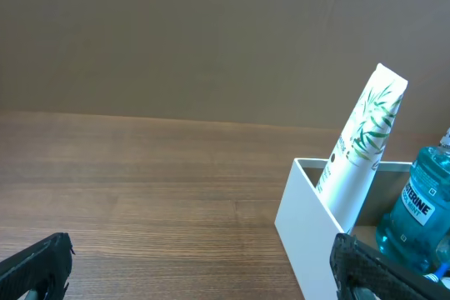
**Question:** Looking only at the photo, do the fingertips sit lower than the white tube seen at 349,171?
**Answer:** Yes.

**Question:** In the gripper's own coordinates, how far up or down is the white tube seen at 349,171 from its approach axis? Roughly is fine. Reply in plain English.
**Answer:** It's 0.04 m down in the gripper's frame.

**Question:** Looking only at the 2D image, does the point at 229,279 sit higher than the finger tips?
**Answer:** No.

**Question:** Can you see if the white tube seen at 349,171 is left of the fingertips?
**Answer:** No.

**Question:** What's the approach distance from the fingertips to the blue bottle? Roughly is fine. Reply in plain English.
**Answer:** About 0.14 m.

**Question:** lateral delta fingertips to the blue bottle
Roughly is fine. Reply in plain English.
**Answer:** Roughly 0.22 m right for the blue bottle.

